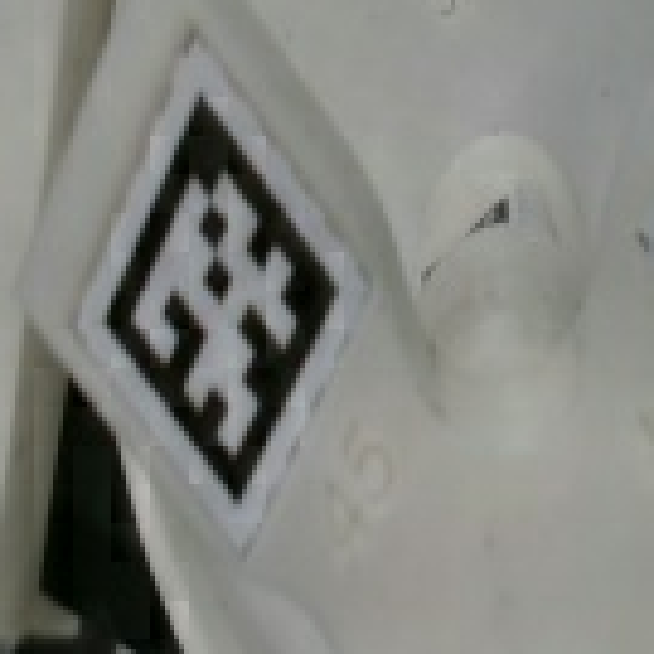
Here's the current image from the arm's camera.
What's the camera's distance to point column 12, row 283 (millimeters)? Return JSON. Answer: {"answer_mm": 197}
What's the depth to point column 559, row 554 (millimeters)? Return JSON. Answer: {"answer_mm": 88}
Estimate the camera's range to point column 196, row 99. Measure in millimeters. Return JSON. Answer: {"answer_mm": 87}
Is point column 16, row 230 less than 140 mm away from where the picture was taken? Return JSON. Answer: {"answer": false}
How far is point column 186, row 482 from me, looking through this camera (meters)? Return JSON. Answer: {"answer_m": 0.09}
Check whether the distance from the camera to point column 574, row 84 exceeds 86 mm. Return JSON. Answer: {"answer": true}
